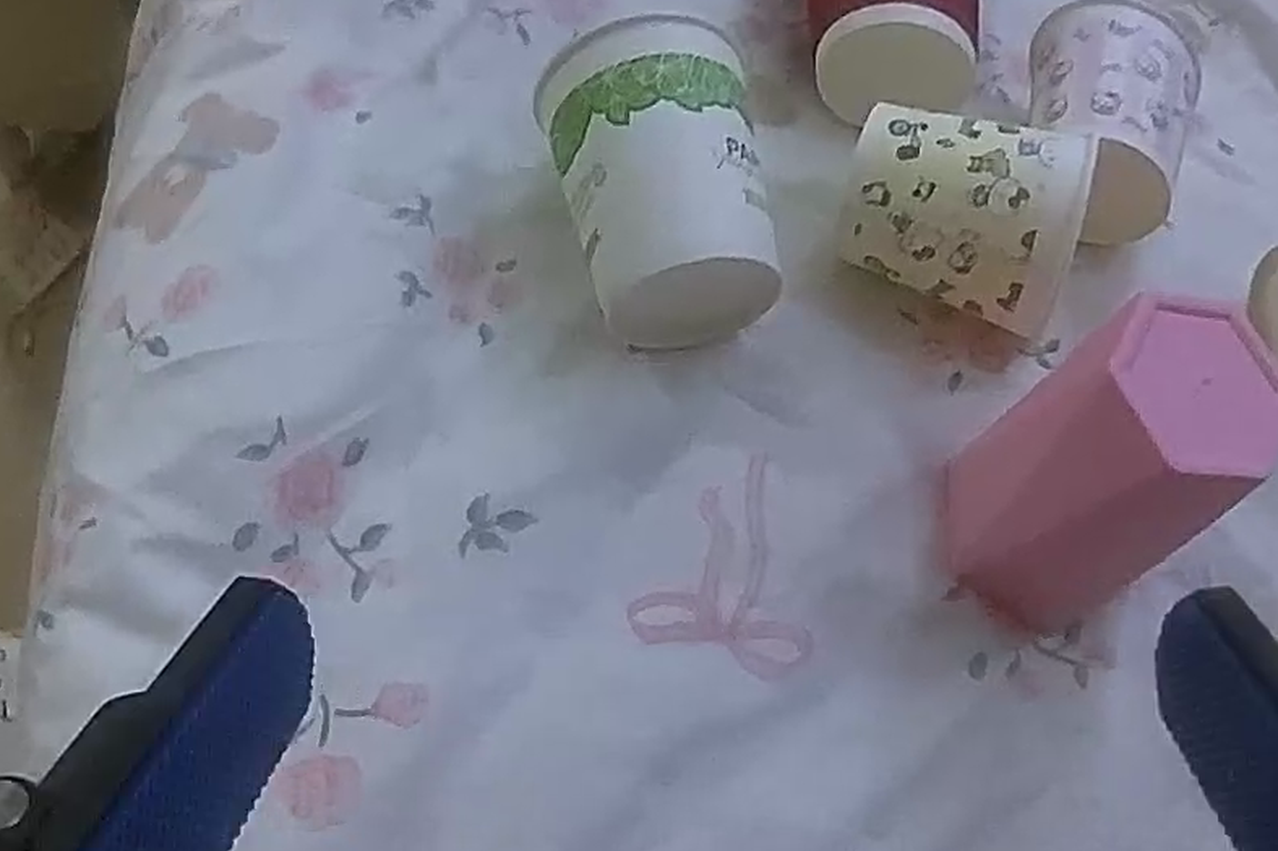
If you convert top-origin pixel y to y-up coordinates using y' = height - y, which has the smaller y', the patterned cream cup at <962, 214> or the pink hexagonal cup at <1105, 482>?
the pink hexagonal cup
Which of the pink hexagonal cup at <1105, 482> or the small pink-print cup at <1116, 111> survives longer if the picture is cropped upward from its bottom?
the small pink-print cup
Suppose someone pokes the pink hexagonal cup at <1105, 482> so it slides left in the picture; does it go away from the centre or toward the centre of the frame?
toward the centre
